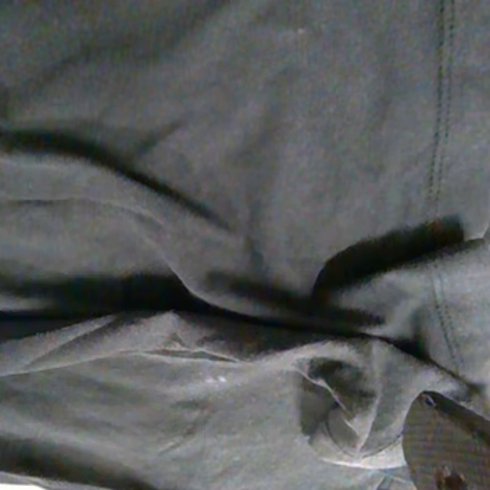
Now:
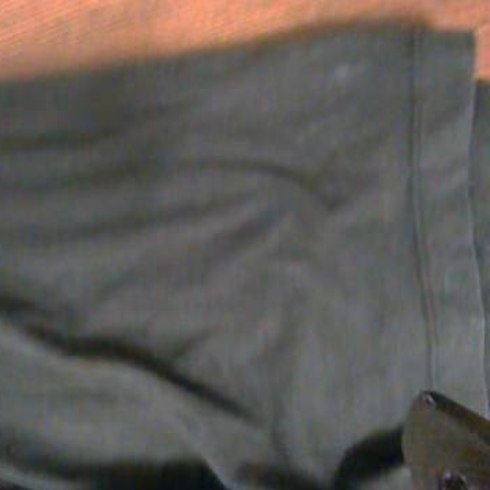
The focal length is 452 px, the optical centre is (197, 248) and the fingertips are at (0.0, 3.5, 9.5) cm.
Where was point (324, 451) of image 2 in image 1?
[303, 259]
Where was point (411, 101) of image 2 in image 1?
out of view
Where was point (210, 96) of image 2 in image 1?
out of view
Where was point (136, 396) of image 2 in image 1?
[93, 199]
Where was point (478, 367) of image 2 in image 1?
[488, 164]
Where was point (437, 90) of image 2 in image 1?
out of view
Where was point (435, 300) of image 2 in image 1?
[453, 78]
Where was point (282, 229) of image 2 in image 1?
out of view
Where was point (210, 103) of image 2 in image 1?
out of view
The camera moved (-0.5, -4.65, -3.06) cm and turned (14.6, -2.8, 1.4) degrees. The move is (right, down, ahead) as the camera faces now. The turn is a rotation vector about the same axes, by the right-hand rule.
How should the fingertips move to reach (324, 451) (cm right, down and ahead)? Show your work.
In image 1: (303, 259)
Lens distortion: small
Without the rotation = (303, 259) rotated by (-14.6, 2.8, -1.4) degrees = (333, 375)
Shift in y = 375 - 451 = -76 px
Pixels from centre = 375 - 248 = 127 px
Depth = (focal length × move down - pixels from centre × move ahead) / shift = (452 × (-4.65) - 127 × (-3.06)) / (-76) = (-2101.8 - (-388.62)) / (-76) = -1713.18 / (-76) = 22.5 cm
Right of the camera = (x - centre x) × depth / focal length = (324 - 197) × 22.5 / 452 = 6.3 cm
Down from the camera = (y - centre y) × depth / focal length = (451 - 248) × 22.5 / 452 = 10.1 cm
Offset = (right, down, depth) - fingertips = (6.3, 10.1, 22.5) - (0.0, 3.5, 9.5) = (6.3, 6.6, 13.0) cm
Between the fingers? no
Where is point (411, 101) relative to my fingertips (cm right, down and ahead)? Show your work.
In image 1: out of view, so can't triangulate
Estimated depth ≈ 20.5 cm
Right of the camera = (x - centre x) × depth / focal length = (411 - 197) × 20.5 / 452 = 9.7 cm
Down from the camera = (y - centre y) × depth / focal length = (101 - 248) × 20.5 / 452 = -6.7 cm
Offset = (right, down, depth) - fingertips = (9.7, -6.7, 20.5) - (0.0, 3.5, 9.5) = (9.7, -10.2, 11.0) cm
Between the fingers? no
